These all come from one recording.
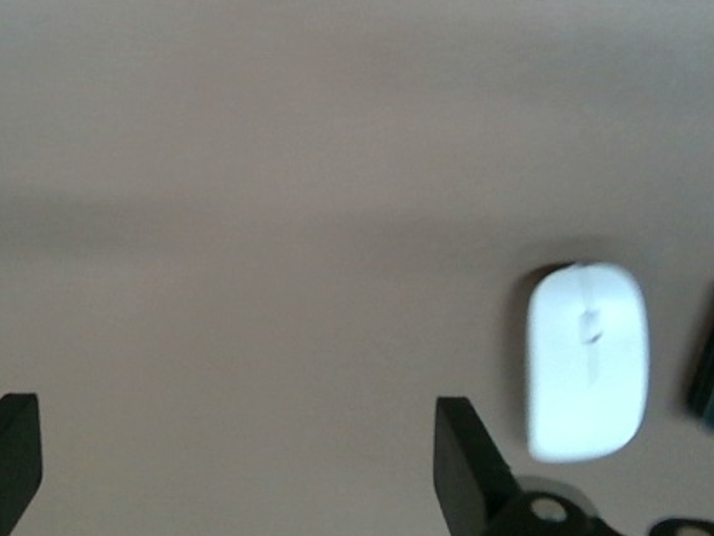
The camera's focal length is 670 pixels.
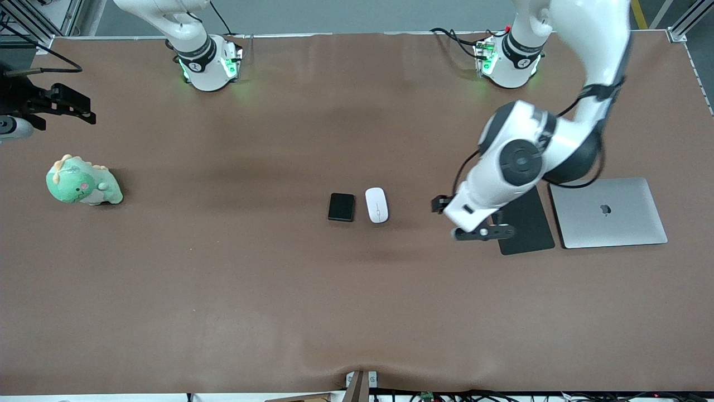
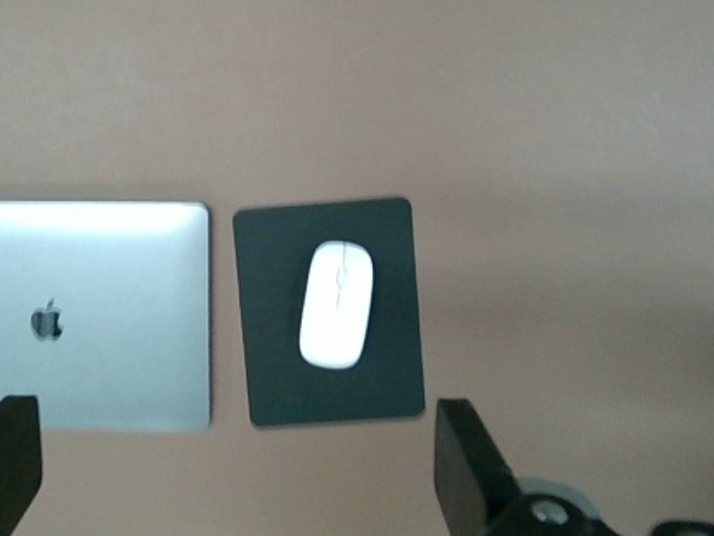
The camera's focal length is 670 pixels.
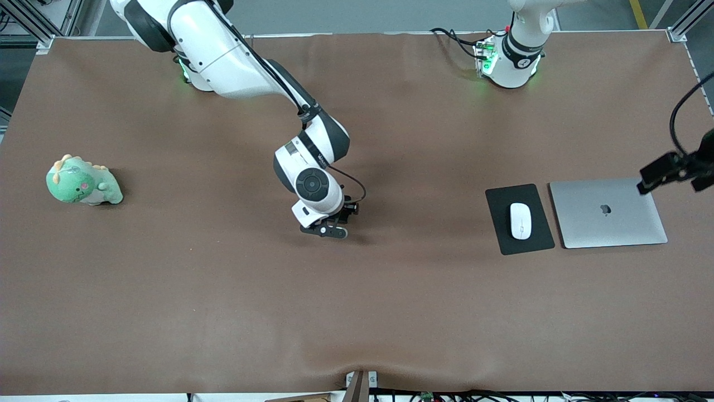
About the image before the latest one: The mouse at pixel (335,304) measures 5.9 centimetres across.
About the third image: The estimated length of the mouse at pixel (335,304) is 11.7 centimetres.
